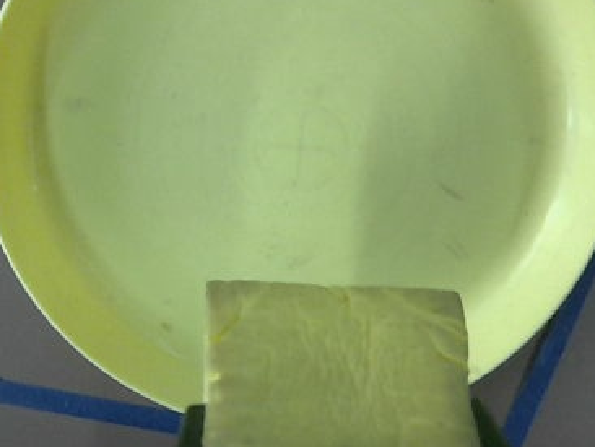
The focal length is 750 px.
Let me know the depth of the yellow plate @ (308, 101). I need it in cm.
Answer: 22.9
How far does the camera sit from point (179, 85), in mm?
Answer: 225
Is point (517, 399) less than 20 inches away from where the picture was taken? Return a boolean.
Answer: true
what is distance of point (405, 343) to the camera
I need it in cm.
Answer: 15.5
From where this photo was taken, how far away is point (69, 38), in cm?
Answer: 21.7
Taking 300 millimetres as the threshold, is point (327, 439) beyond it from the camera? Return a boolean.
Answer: false
